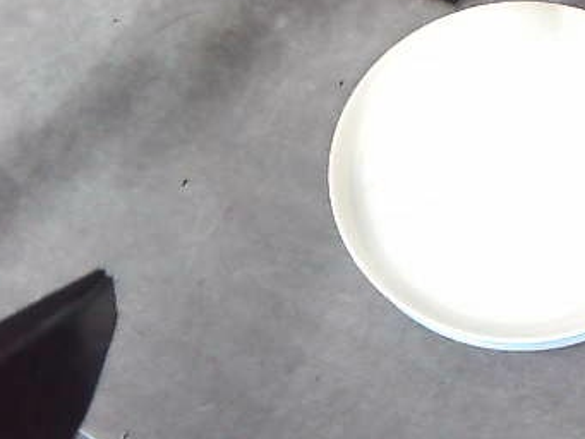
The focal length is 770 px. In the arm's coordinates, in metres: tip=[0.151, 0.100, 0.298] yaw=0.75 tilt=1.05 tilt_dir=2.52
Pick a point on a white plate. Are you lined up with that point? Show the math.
White plate: pixel (524, 174)
Spot straight below the gripper: below the image
Offset right in the image ≈ -0.015 m
Offset up in the image ≈ 0.182 m
Image right, in the arm's axes = (cos(yaw), sin(yaw)) = (cos(0.75), sin(0.75)) = (0.732, 0.682)
Image up, in the arm's axes = (-sin(yaw), cos(yaw)) = (-0.682, 0.732)
Move = offset right · image right + offset up · image up = -0.015 · (0.732, 0.682) + 0.182 · (-0.682, 0.732) = (-0.135, 0.123) m
Target = tip + move = (0.151, 0.100) + (-0.135, 0.123) = (0.016, 0.223) m
Distance to move = √((-0.135)² + 0.123²) = 0.183 m
Lined up (within 0.02 m)? 0.183 ≥ 0.02, so no
